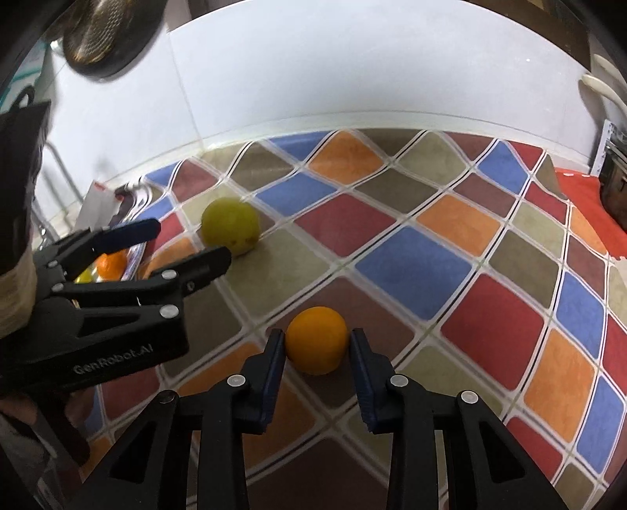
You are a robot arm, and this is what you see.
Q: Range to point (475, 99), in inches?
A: 8.4 inches
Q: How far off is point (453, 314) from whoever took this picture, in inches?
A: 5.5 inches
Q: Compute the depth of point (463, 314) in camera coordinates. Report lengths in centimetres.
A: 13.7 centimetres
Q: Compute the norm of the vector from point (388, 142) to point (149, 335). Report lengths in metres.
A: 0.292 metres
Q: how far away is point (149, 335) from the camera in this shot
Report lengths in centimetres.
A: 6.9 centimetres
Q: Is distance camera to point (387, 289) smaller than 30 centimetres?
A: Yes
